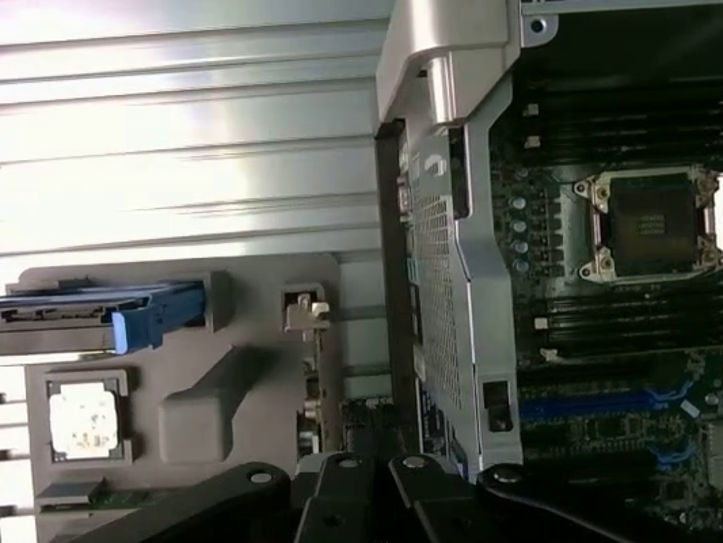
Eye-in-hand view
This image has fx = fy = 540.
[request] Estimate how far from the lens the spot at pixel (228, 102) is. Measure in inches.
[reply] 14.2
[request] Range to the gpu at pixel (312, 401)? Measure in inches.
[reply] 11.8
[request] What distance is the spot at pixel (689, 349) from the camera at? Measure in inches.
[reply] 14.4
